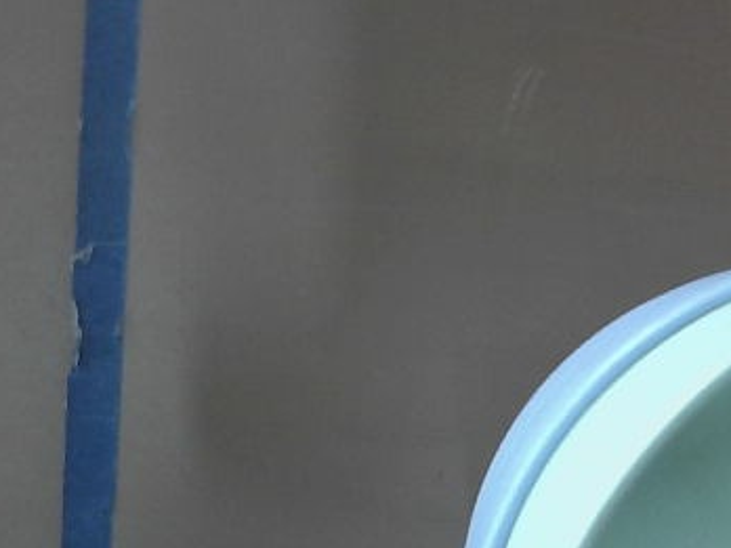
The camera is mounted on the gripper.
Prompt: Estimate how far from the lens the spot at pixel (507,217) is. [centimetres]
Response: 20.8 centimetres

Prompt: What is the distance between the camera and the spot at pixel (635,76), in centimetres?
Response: 20.8 centimetres

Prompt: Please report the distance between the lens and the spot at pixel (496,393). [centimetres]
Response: 21.1 centimetres

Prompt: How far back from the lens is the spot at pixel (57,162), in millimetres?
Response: 198 millimetres

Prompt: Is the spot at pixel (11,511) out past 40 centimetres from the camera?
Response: no

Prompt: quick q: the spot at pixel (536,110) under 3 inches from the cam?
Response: no

